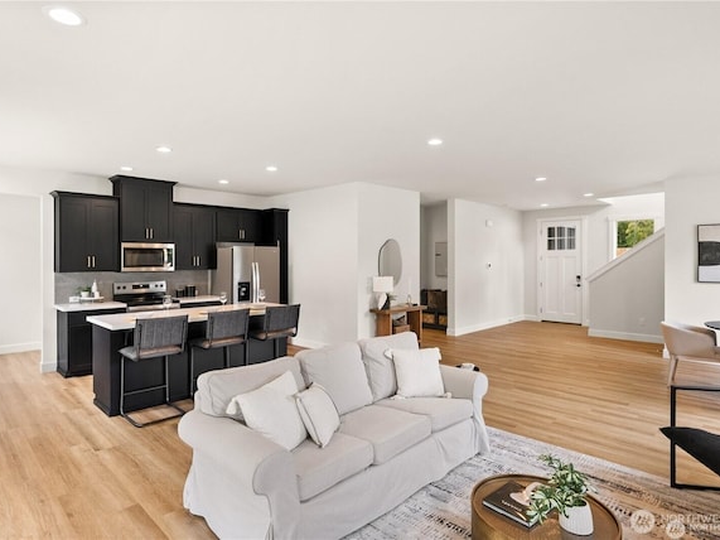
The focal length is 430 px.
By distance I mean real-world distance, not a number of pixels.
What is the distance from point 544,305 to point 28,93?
10.4 m

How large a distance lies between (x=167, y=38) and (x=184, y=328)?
8.78 feet

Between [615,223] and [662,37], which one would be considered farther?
[615,223]

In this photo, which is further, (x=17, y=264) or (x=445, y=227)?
(x=445, y=227)

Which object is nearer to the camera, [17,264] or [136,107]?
[136,107]

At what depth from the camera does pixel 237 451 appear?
2.03m

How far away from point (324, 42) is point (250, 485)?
2.26m

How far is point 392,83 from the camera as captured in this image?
2.92 m

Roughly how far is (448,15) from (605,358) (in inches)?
243

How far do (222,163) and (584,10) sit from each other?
13.8 ft

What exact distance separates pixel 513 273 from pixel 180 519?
371 inches

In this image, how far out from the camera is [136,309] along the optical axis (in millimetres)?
5807

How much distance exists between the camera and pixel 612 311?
833 centimetres

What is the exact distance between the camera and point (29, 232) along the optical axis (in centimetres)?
698

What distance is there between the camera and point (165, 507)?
8.43 ft

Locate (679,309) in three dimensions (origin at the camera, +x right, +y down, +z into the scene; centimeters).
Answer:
(467, 58, 651)

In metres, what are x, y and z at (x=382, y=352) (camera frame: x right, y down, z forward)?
(0.18, 0.65, 3.41)

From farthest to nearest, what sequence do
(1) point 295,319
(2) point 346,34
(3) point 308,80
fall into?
(1) point 295,319
(3) point 308,80
(2) point 346,34

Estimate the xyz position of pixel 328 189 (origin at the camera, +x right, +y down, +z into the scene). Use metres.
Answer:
(-0.52, -1.29, 6.96)

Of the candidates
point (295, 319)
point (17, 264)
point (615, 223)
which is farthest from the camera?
point (615, 223)

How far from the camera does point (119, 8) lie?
6.49ft

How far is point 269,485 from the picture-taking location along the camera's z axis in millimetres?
1927

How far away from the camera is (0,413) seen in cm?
409
